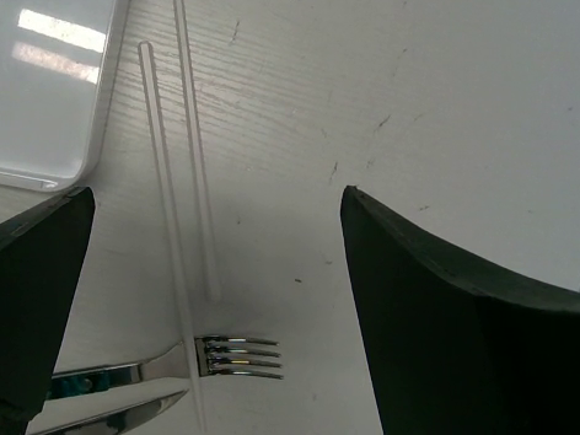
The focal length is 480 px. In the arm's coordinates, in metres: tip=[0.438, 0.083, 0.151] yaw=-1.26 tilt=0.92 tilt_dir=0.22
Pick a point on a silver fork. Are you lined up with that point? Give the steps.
Silver fork: at (239, 354)
Spot straight below the gripper: (197, 181)
Error right in the image ≈ 0.026 m
Error up in the image ≈ -0.104 m
Image right, in the arm's axes = (cos(yaw), sin(yaw)) = (cos(-1.26), sin(-1.26)) = (0.306, -0.952)
Image up, in the arm's axes = (-sin(yaw), cos(yaw)) = (0.952, 0.306)
Move = error right · image right + error up · image up = 0.026 · (0.306, -0.952) + (-0.104) · (0.952, 0.306) = (-0.091, -0.057) m
Target = tip + move = (0.438, 0.083) + (-0.091, -0.057) = (0.347, 0.026) m
Distance to move = √((-0.091)² + (-0.057)²) = 0.107 m
Lined up (within 0.02 m)? 0.107 ≥ 0.02, so no
